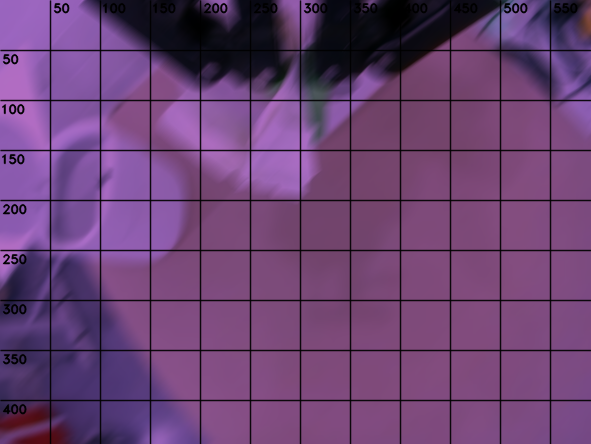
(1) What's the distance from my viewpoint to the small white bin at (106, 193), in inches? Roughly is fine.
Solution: 11 in.
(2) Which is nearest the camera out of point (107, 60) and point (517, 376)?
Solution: Point (517, 376).
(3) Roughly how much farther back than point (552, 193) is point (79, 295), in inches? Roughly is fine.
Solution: 46 in.
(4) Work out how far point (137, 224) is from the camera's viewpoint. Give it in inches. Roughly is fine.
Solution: 12 in.
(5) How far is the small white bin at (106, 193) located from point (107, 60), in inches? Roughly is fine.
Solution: 52 in.
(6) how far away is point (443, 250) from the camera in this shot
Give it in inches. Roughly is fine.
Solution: 13 in.
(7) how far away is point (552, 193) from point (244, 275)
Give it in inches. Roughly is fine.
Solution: 14 in.
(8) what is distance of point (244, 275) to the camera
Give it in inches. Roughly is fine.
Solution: 14 in.
